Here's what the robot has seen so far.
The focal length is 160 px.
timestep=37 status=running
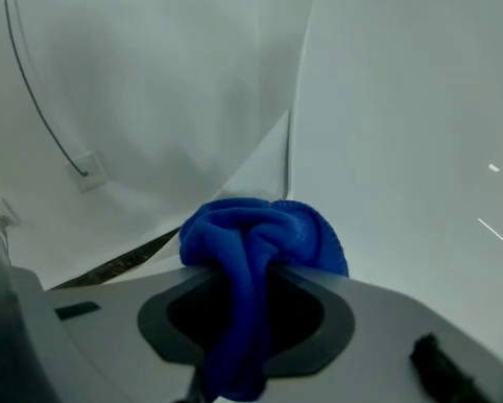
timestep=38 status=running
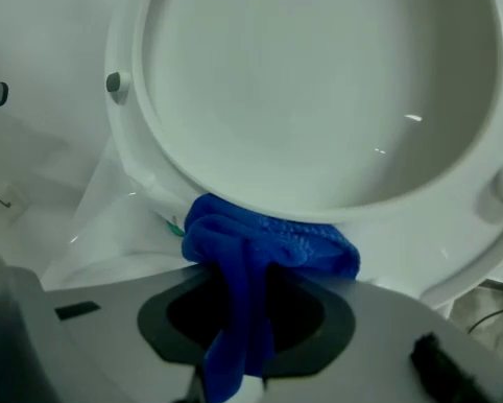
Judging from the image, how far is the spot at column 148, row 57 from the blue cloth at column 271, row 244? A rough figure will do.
About 20 cm
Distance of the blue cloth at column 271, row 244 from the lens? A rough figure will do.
About 10 cm
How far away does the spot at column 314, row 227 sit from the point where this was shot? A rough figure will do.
About 10 cm
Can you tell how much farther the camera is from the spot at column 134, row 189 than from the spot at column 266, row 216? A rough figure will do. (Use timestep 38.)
About 6 cm
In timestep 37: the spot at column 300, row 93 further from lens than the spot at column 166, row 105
No
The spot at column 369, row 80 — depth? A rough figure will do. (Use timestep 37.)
About 7 cm
